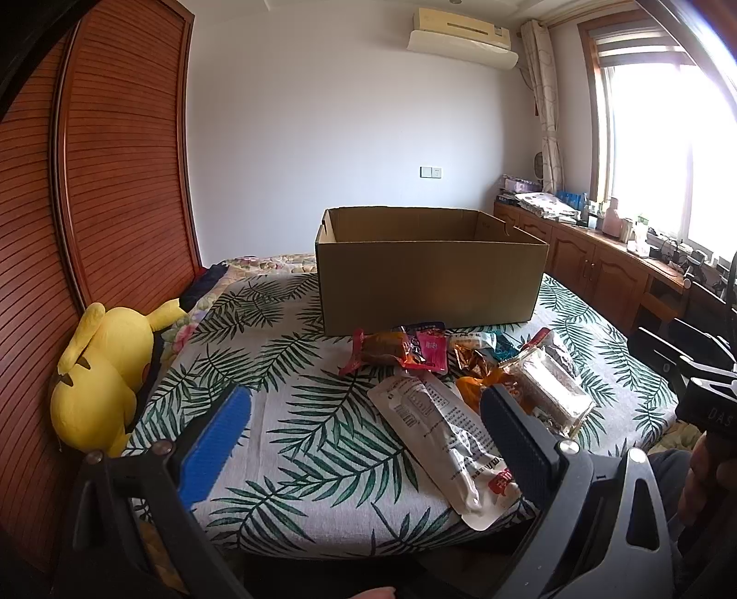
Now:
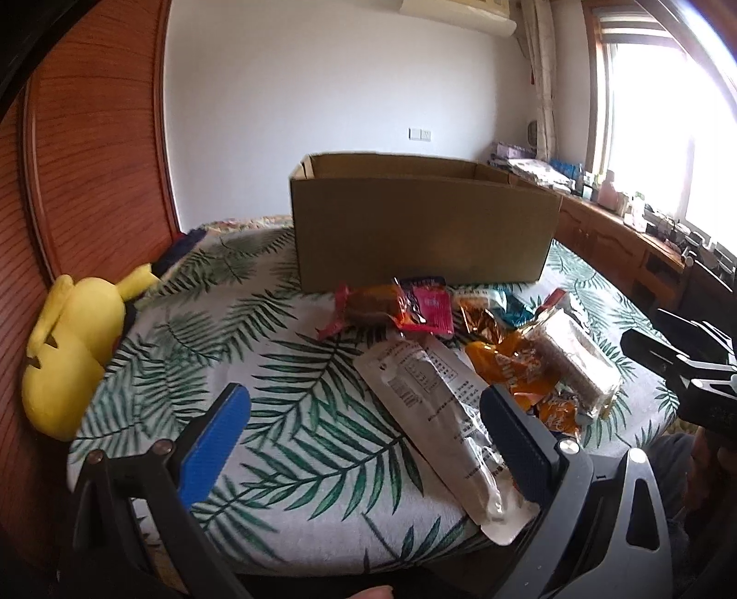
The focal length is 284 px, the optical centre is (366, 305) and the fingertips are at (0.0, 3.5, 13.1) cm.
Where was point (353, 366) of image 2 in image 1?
[367, 396]
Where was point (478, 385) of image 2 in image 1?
[464, 410]
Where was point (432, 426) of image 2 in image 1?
[427, 440]
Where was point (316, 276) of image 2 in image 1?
[337, 322]
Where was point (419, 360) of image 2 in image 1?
[418, 391]
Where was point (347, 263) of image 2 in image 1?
[363, 312]
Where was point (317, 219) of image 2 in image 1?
[337, 276]
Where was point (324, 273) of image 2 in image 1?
[344, 321]
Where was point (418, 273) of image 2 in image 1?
[423, 319]
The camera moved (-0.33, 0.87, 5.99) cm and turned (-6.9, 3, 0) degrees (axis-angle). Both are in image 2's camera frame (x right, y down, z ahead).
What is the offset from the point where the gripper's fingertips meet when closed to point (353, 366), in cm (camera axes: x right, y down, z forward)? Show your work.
Same point in image 1: (367, 396)
Lens distortion: small
With the camera's turn undone = (367, 396) rotated by (6.9, -3, 0) degrees = (352, 360)
Disparity in y = 360 − 366 = -6 px, too small to triangulate
Depth ≈ 21.5 cm
Right of the camera = (x − centre x) × depth ÷ focal length = (353 − 366) × 21.5 ÷ 284 = -1.0 cm
Down from the camera = (y − centre y) × depth ÷ focal length = (366 − 305) × 21.5 ÷ 284 = 4.6 cm
From the fingertips = (right, down, depth) − fingertips = (-1.0, 4.6, 21.5) − (0.0, 3.5, 13.1) = (-1.0, 1.1, 8.4) cm
Is that point where the fingertips would close? no
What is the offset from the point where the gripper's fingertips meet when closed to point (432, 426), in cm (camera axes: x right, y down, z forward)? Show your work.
Same point in image 1: (427, 440)
Lens distortion: too large to triangulate
Depth ≈ 15.9 cm
Right of the camera ≈ 4.0 cm
Down from the camera ≈ 7.4 cm
From the fingertips = (right, down, depth) − fingertips = (4.0, 7.4, 15.9) − (0.0, 3.5, 13.1) = (4.0, 3.9, 2.8) cm
Is that point where the fingertips would close? no
